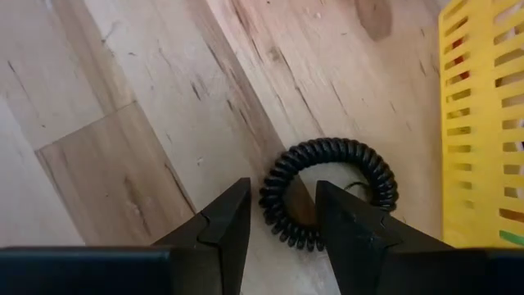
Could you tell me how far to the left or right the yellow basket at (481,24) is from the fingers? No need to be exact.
7 centimeters right.
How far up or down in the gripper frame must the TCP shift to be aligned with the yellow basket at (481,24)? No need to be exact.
7 centimeters up.
